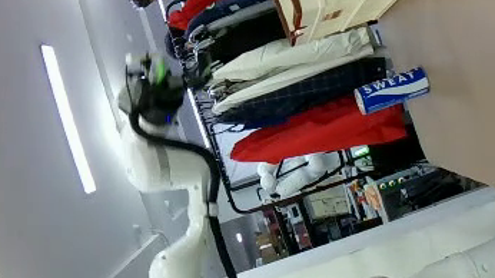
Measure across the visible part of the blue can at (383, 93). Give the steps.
Real span ≈ 13.9 cm
Edge pixels: (357, 102), (427, 79)
Apparent span = √((427 − 357)² + (102 − 79)²) = 74 px
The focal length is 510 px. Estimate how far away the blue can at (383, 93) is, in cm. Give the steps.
Distance from the camera = focal length × real span ÷ apparent span = 510 × 13.9 ÷ 74 = 95.8 cm
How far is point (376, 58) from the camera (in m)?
2.064
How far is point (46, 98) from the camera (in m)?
3.159
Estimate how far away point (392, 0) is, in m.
0.888
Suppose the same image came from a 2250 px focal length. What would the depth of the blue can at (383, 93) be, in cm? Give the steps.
Distance from the camera = focal length × real span ÷ apparent span = 2250 × 13.9 ÷ 74 = 422.6 cm
